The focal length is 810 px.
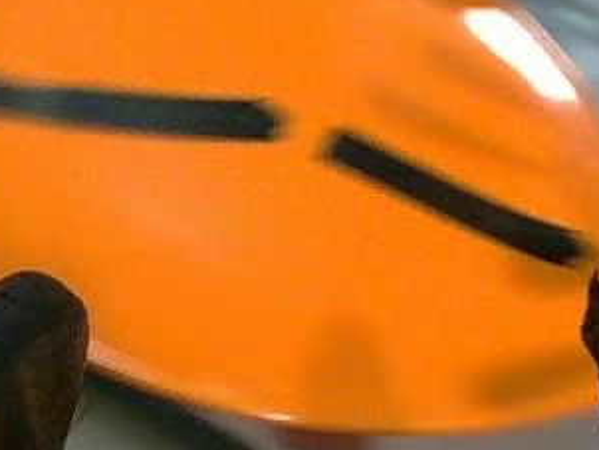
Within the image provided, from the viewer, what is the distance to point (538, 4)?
33.5 centimetres

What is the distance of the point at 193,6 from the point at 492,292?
0.433 feet

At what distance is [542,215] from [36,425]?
7.61 inches

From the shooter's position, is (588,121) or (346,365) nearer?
(346,365)

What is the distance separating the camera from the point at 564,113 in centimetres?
27.3

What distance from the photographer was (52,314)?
91mm

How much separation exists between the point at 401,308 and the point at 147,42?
113 millimetres

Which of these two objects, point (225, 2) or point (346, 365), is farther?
point (225, 2)

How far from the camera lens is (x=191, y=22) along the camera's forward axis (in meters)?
0.26

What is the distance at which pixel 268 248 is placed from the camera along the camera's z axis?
0.21 m

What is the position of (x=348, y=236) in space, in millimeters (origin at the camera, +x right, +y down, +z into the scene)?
(13, 3, 221)

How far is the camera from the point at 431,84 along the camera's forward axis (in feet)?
0.89

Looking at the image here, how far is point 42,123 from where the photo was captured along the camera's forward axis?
215mm

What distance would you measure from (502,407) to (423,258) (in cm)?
4.8

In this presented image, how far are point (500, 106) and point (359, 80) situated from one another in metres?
0.05

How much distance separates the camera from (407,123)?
0.841 ft

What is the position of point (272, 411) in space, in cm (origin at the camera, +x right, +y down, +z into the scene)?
(-0.6, 4.0, 17.4)

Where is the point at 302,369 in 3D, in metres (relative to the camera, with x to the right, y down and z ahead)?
(0.001, 0.034, 0.187)

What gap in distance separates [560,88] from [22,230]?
0.19 meters

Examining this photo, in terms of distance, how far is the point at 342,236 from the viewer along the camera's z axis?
22.0 centimetres
